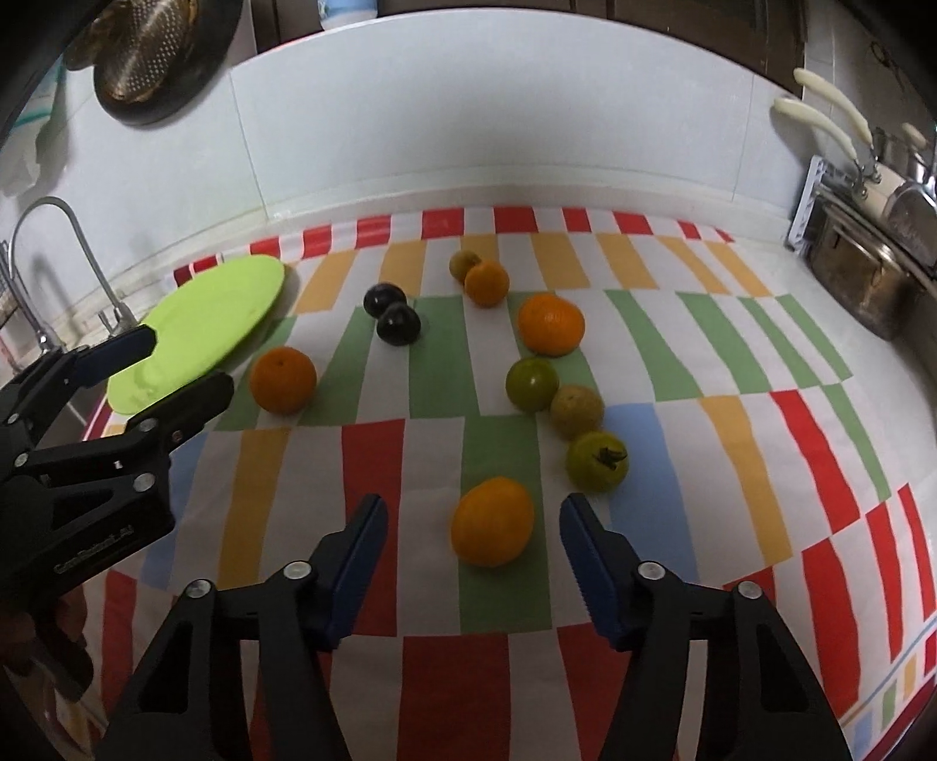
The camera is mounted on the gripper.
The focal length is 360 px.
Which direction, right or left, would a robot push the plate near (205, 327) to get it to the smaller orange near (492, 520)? right
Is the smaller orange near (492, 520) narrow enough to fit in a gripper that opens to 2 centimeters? No.
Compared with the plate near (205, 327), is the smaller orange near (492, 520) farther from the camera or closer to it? closer
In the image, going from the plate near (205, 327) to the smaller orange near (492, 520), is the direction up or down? down
